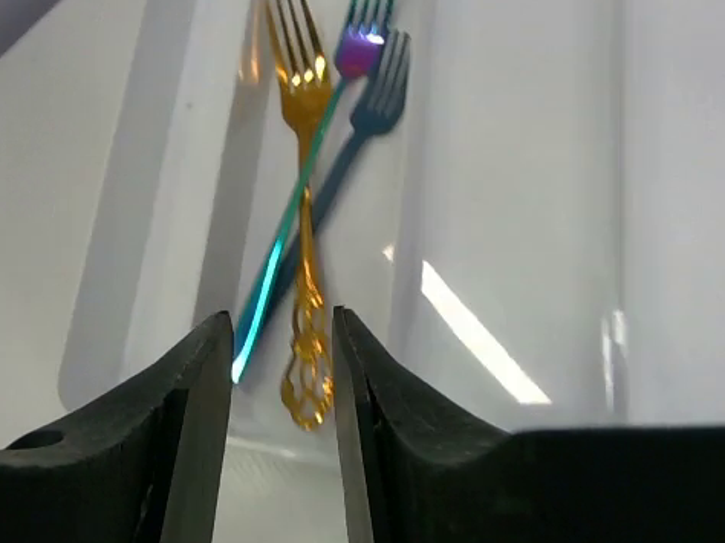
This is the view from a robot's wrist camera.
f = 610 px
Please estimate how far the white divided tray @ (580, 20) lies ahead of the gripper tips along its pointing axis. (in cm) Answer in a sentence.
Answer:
Only counting the approach direction, the white divided tray @ (580, 20) is forward of the fingertip plane by 16.1 centimetres.
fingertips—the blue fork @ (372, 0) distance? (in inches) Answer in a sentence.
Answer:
The blue fork @ (372, 0) is located 7.8 inches from the end effector's fingertips.
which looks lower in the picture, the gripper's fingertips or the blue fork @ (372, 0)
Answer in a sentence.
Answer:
The gripper's fingertips are lower in the picture.
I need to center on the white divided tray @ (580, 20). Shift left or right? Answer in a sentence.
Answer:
With respect to the fingers, the white divided tray @ (580, 20) is located on the right.
